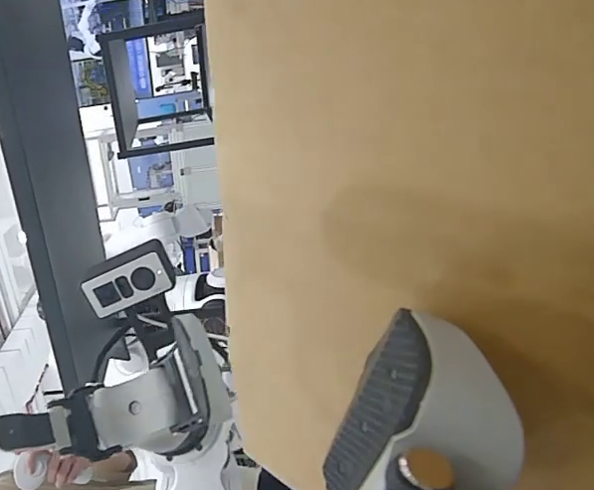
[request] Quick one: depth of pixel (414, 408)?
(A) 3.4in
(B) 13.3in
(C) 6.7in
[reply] (A)
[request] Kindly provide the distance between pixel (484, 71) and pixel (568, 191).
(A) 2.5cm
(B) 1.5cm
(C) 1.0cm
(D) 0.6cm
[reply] (A)
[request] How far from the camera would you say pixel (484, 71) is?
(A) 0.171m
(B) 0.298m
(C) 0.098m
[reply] (C)
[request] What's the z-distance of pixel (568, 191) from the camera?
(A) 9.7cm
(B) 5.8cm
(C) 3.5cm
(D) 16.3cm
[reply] (A)
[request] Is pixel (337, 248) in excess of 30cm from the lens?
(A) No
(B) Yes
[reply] (A)
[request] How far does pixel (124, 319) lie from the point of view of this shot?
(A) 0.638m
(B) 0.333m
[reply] (B)
